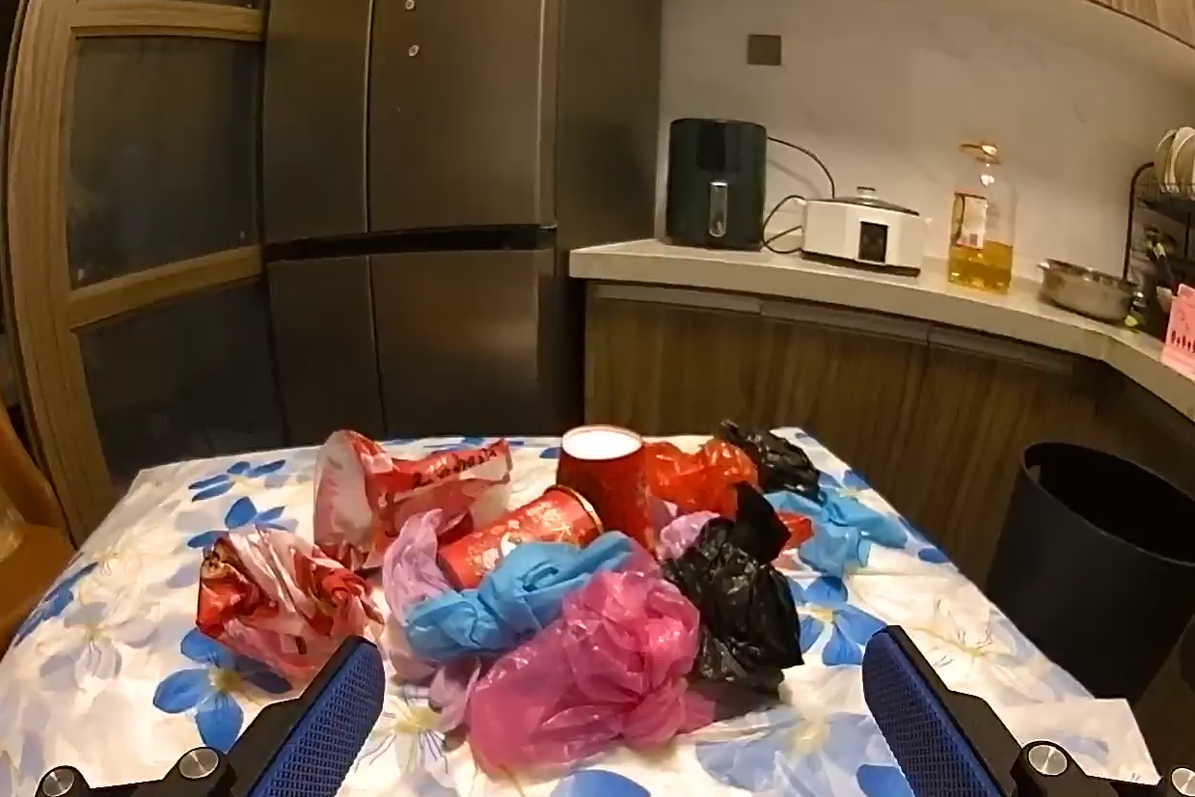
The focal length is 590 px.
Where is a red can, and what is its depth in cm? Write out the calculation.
Position in the image: (554, 518)
Edge pixels: (449, 579), (588, 505)
Size in the image = sqrt((588 - 449)^2 + (579 - 505)^2) = 157 px
True size ≈ 8.8 cm
Depth = focal length * true size / size in the image = 590 * 8.8 / 157 = 33.1 cm
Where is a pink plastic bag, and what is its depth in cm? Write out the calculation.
Position in the image: (602, 679)
Edge pixels: (473, 688), (698, 639)
Size in the image = sqrt((698 - 473)^2 + (688 - 639)^2) = 230 px
True size ≈ 10.3 cm
Depth = focal length * true size / size in the image = 590 * 10.3 / 230 = 26.4 cm
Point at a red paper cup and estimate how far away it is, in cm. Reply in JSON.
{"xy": [602, 457], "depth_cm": 35.1}
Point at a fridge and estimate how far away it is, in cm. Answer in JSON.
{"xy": [463, 69], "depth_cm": 77.7}
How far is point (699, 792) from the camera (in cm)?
23.9
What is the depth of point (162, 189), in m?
0.835
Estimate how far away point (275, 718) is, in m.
0.075
